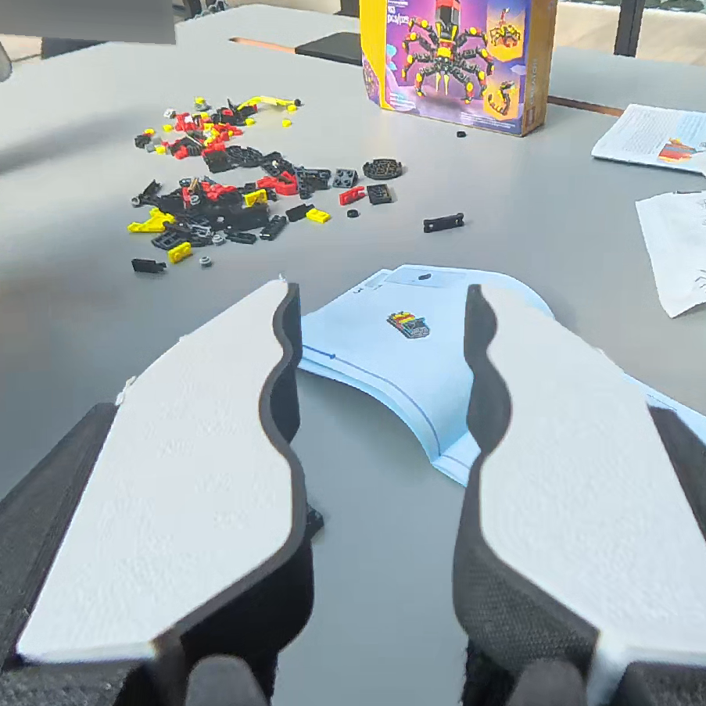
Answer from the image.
true distance the spot at pixel (63, 447) to the spot at pixel (360, 271): 32.0 centimeters
3D dist the spot at pixel (357, 180) to the spot at pixel (323, 516): 31.4 centimeters
the spot at pixel (588, 464) observed depth: 8.2 centimeters
the spot at pixel (360, 271) distance from viewpoint: 39.8 centimeters
